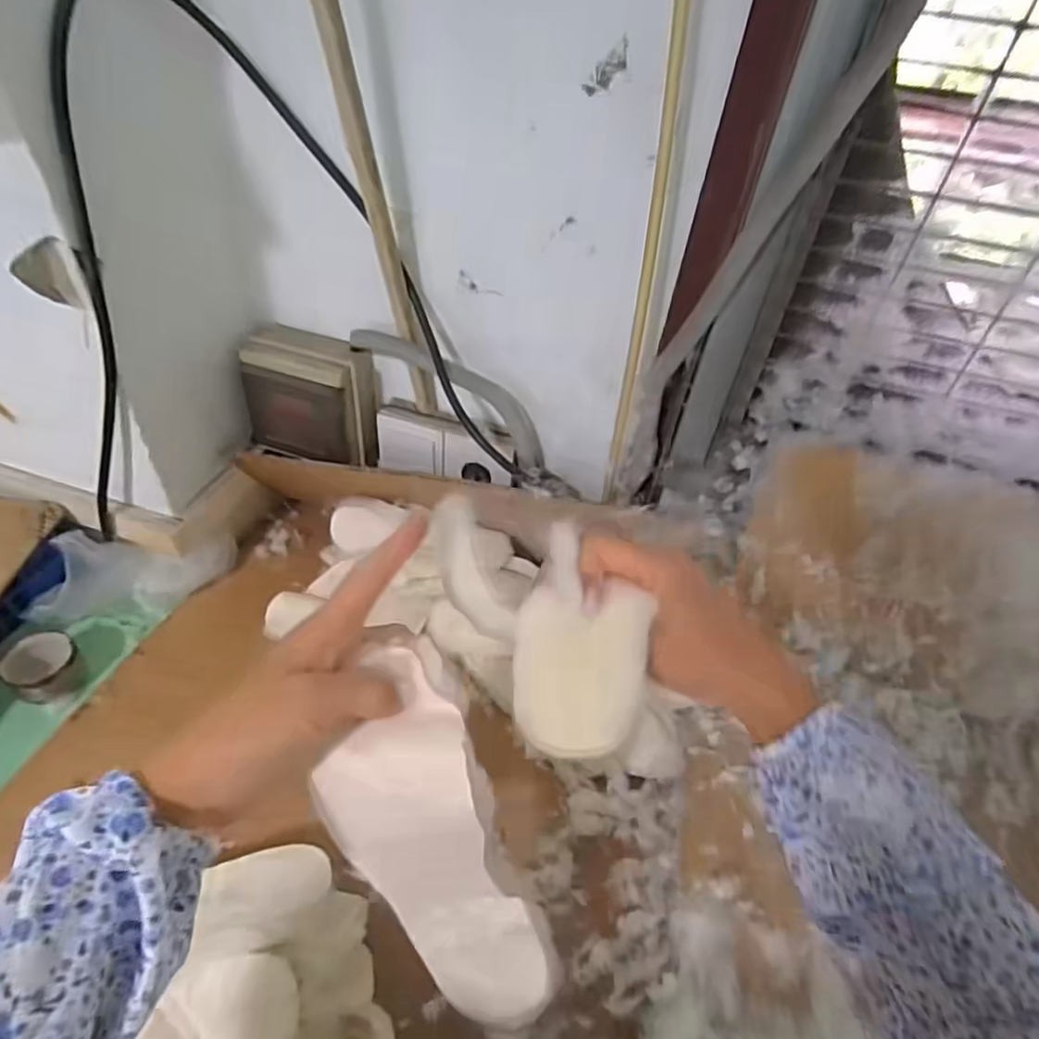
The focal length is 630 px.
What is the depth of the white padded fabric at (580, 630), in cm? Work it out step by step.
Opposite edges: (571, 522), (543, 756)
Physical size ≈ 12.0 cm
Size in the image = √((571 - 543)² + (756 - 522)²) = 236 px
Distance from the camera = focal length · physical size / size in the image = 630 · 12.0 / 236 = 32.0 cm
